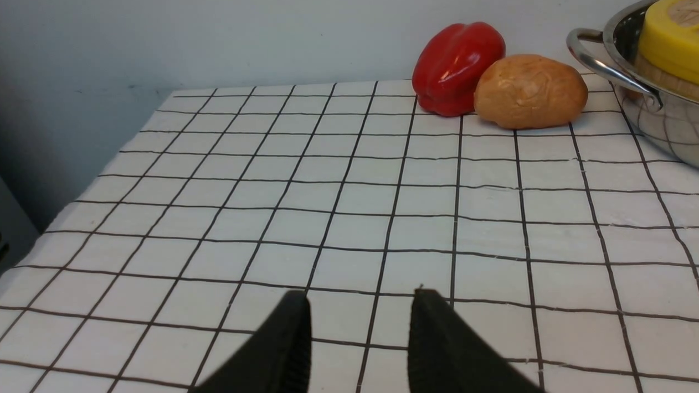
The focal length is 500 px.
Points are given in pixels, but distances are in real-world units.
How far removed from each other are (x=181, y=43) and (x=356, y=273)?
351 mm

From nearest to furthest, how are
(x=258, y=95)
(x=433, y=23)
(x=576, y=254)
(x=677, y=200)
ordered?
(x=576, y=254), (x=677, y=200), (x=433, y=23), (x=258, y=95)

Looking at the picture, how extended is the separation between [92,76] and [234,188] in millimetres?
286

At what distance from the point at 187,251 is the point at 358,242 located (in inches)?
4.83

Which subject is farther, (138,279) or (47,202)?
(47,202)

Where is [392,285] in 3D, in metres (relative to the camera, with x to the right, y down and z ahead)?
(0.027, 0.056, 0.311)

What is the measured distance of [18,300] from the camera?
13.24 inches

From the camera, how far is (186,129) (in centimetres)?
49.5

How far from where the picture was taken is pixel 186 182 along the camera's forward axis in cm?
42.5

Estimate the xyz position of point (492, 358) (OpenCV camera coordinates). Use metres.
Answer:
(0.024, 0.027, 0.084)

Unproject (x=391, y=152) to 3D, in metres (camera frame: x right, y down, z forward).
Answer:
(0.036, -0.038, 0.426)

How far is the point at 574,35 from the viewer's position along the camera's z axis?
15.89 inches

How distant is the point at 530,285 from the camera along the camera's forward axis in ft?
0.985

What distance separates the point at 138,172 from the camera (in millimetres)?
443

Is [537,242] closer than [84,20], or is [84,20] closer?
[537,242]

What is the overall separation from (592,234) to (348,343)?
0.175 m

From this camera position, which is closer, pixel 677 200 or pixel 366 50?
pixel 677 200

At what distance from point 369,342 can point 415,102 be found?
0.277 metres

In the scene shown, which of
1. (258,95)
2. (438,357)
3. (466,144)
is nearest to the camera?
(438,357)

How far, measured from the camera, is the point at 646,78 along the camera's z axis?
0.367m

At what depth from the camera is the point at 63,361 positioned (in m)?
0.294

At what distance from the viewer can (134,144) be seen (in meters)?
0.483

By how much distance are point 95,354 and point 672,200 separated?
38.4 cm
